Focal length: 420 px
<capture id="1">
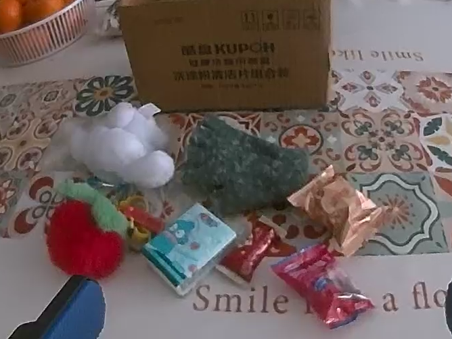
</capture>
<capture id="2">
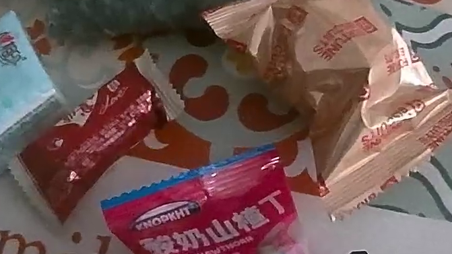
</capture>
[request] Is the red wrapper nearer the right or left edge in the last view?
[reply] left
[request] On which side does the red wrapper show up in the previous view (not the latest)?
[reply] right
